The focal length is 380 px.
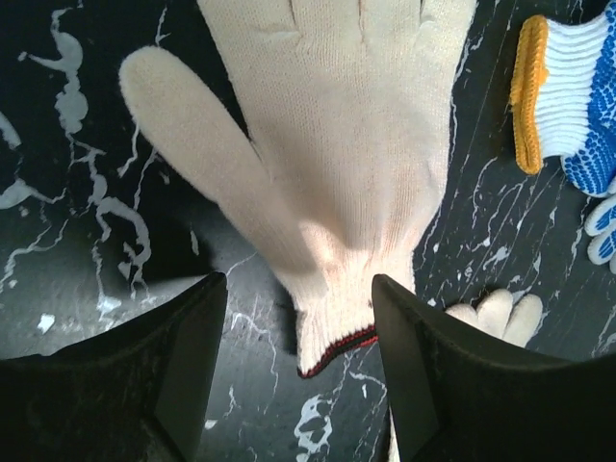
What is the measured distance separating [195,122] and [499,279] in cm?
20.9

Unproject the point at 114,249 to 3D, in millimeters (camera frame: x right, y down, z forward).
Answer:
(-68, 6, 137)

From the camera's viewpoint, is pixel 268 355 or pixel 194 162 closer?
pixel 194 162

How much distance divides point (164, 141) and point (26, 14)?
4.9 centimetres

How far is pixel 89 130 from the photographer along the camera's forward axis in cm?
12.1

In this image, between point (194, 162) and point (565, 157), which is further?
point (565, 157)

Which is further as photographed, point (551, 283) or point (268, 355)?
point (551, 283)

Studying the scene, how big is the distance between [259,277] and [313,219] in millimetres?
36

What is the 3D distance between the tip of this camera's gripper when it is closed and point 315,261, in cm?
1.1

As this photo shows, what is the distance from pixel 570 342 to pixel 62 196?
0.371m

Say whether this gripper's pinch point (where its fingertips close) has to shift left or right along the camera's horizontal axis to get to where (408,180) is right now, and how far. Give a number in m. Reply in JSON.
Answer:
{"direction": "right", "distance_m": 0.047}

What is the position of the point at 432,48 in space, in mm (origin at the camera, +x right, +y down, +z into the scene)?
(55, -77, 155)

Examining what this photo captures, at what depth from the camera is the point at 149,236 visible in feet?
0.461

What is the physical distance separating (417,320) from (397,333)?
1.6cm

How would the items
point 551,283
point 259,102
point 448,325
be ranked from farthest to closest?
point 551,283 → point 259,102 → point 448,325

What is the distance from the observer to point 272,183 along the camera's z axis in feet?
0.471

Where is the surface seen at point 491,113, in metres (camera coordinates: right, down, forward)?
(0.096, -0.061, 0.189)

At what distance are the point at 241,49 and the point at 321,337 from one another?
126 millimetres

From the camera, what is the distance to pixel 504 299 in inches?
9.49

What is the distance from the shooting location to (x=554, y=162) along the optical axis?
0.732 ft

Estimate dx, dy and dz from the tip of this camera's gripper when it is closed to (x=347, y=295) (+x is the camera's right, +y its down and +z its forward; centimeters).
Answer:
(2.3, 1.0, 2.9)

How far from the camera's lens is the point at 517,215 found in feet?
0.738

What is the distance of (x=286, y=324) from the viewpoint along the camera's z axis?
0.181 m

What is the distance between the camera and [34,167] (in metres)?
0.118

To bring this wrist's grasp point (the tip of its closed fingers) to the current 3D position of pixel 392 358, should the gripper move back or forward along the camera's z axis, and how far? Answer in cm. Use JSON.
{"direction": "back", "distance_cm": 3.5}

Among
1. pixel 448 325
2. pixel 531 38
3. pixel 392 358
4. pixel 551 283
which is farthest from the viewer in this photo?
pixel 551 283

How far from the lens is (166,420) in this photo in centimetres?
8.4
